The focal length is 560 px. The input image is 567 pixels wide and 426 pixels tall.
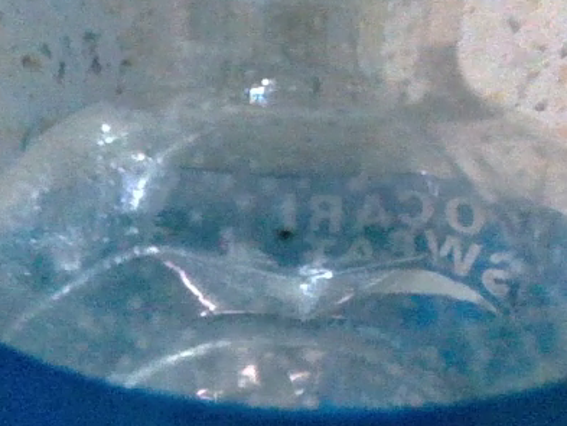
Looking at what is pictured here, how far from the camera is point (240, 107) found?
0.08 m

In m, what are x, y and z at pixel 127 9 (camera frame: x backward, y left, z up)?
(-0.076, 0.021, 0.027)

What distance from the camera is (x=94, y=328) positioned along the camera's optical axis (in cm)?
8.8

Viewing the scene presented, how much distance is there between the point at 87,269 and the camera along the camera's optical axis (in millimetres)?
89

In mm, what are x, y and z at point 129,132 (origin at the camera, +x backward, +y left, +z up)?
(-82, 23, 12)

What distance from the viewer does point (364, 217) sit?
84 mm

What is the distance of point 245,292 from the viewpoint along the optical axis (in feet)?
0.29

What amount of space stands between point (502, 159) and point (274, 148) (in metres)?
0.03

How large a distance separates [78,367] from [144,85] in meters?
0.04

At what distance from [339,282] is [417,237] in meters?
0.01

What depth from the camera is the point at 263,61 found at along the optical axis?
3.09 inches

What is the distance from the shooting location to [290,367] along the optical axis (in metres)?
0.09

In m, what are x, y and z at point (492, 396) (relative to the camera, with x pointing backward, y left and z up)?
(-0.087, -0.033, -0.029)

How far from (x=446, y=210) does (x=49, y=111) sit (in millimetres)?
60

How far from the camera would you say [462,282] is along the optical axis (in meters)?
0.09

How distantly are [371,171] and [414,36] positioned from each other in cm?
1.9

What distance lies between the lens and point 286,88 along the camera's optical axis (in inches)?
3.13
